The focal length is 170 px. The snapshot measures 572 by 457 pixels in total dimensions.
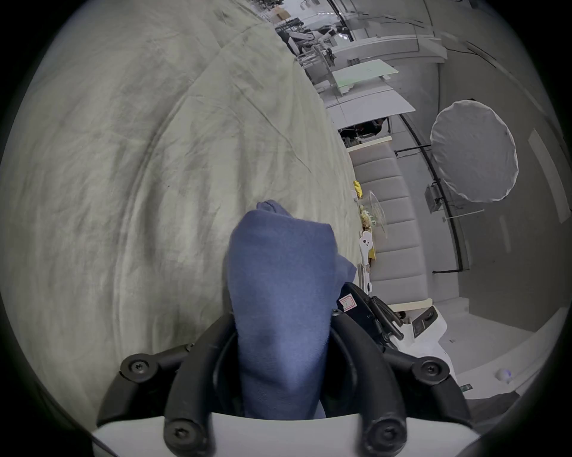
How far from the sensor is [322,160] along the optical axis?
0.358 meters

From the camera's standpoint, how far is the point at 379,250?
2.947 ft

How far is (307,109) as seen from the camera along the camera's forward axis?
0.350m

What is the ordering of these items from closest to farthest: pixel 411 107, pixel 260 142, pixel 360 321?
1. pixel 260 142
2. pixel 360 321
3. pixel 411 107

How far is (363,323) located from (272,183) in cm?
18.0

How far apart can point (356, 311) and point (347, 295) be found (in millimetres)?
22

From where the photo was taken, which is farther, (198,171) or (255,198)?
(255,198)

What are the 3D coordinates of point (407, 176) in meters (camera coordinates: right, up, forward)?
(4.739, 2.048, 5.330)

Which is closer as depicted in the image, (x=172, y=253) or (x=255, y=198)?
(x=172, y=253)

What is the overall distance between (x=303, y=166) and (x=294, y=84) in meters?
0.278

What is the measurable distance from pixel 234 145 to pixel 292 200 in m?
0.087

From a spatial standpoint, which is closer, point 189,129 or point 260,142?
point 189,129

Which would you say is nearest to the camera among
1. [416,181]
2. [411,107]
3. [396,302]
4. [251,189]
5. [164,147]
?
[164,147]

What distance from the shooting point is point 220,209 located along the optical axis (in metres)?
0.093

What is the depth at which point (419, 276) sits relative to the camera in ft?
2.435

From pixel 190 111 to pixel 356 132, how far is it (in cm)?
415.0

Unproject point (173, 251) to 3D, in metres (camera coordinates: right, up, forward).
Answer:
(-0.051, -0.010, 0.065)

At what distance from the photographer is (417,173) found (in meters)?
5.084

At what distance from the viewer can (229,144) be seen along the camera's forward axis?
106mm

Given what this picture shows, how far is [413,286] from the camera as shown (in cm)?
74.6

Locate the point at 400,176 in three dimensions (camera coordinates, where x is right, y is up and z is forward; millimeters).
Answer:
(759, 349, 925)

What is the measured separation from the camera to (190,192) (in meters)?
0.077

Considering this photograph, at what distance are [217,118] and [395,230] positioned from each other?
104.6 cm
